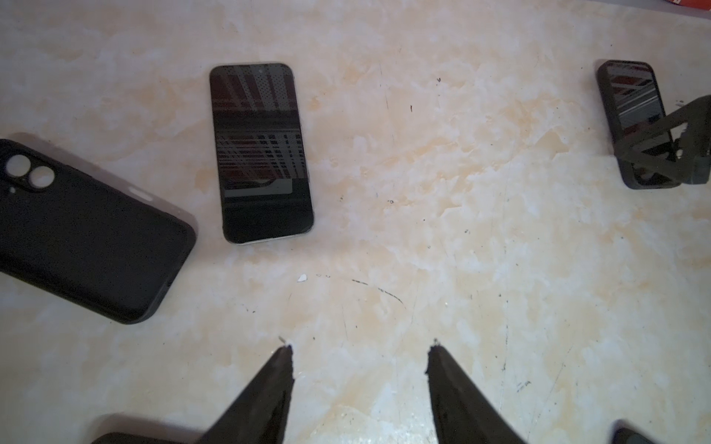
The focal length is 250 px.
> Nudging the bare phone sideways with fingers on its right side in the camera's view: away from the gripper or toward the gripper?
away from the gripper
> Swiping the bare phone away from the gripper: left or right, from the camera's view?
left
